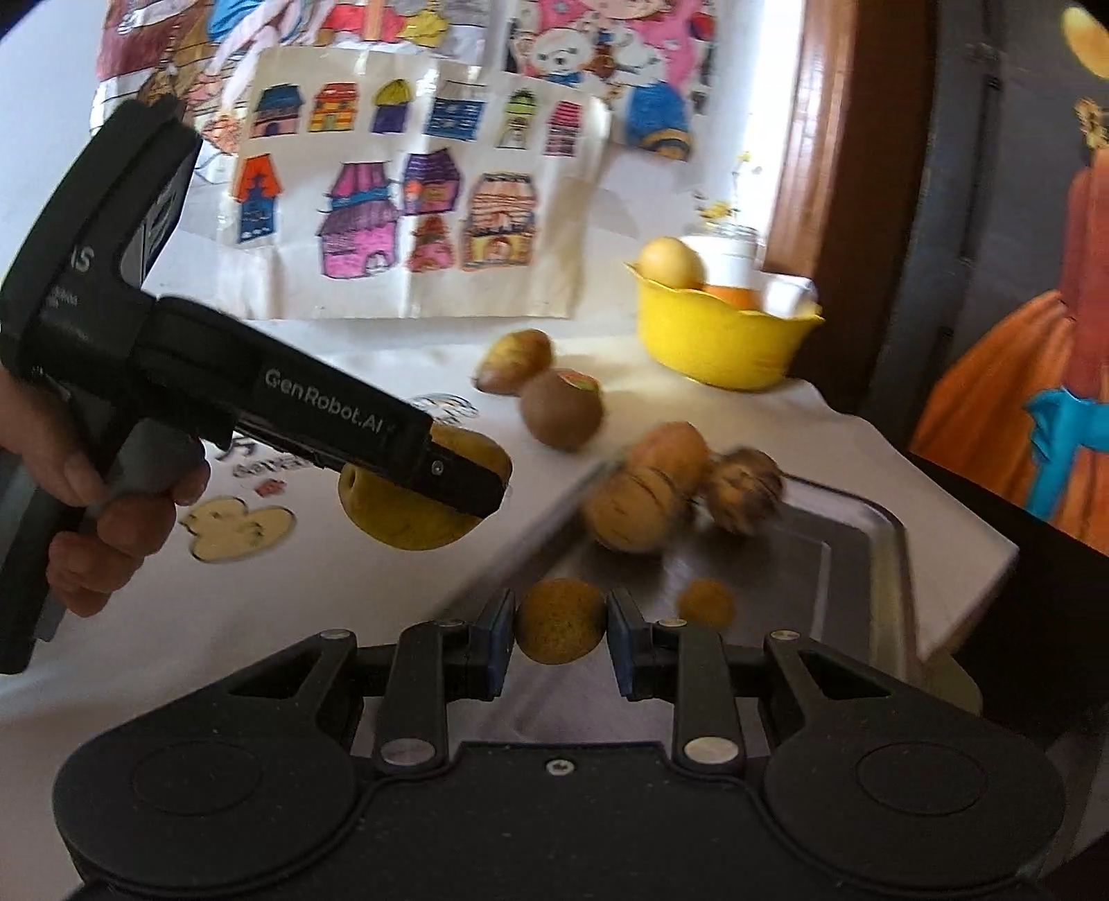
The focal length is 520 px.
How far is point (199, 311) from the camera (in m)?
0.097
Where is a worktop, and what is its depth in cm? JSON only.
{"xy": [207, 624], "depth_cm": 18.7}
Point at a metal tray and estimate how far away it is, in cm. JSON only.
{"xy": [852, 555], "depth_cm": 28.0}
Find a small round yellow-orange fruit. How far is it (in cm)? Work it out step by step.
Position in the image: (559, 619)
Edges: (561, 577), (561, 664)
Size in pixels = 664 - 577 = 87 px
Real size ≈ 2.5 cm
Depth = focal length * real size / size in pixels = 520 * 2.5 / 87 = 14.9 cm
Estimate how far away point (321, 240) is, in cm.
39.8
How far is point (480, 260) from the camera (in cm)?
48.1
